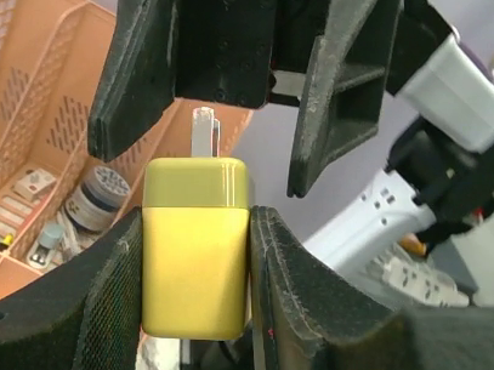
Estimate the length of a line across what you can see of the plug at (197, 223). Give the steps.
Real size ≈ 2.6 cm
Edge pixels: (144, 221), (248, 225)
Size in the image = √((248 − 144)² + (225 − 221)²) = 104 px
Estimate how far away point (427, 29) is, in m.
0.331
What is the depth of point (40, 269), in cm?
62.7
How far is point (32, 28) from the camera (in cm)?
67.8
